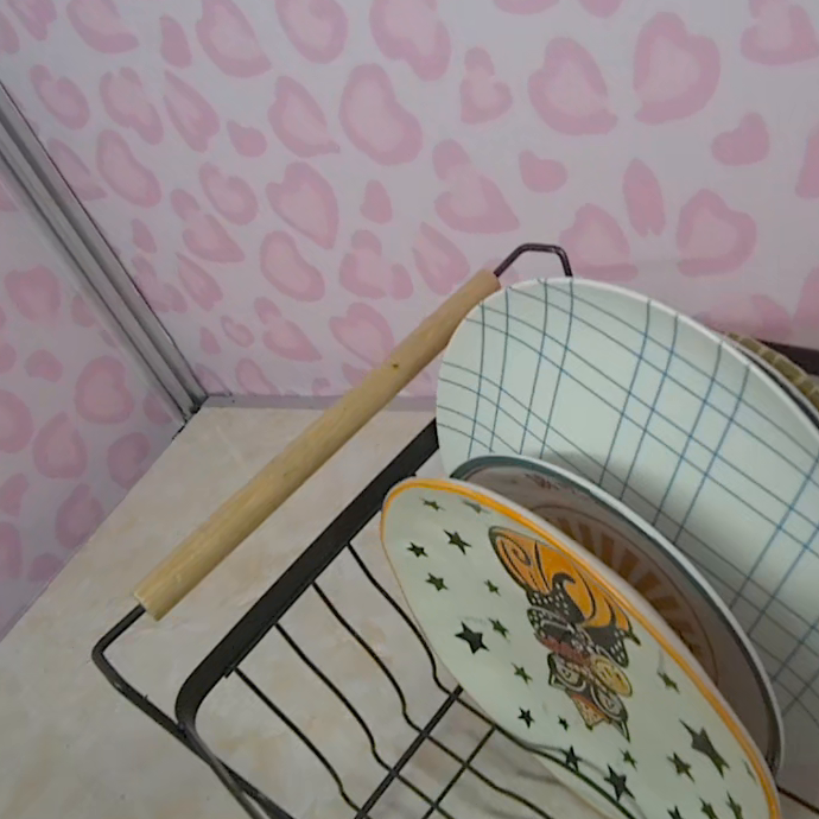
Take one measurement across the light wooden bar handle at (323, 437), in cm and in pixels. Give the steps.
Physical size ~ 24.7 cm
Edges: (143, 606), (496, 276)
Size in pixels = sqrt((496 - 143)**2 + (606 - 276)**2) = 483 px
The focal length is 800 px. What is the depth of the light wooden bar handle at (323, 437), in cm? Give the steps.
Distance = focal length * physical size / size in pixels = 800 * 24.7 / 483 = 40.9 cm
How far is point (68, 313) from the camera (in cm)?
83.7
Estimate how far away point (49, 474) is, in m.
0.83
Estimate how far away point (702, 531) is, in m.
0.36
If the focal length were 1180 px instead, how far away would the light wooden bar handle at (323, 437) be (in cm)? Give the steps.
Distance = focal length * physical size / size in pixels = 1180 * 24.7 / 483 = 60.3 cm
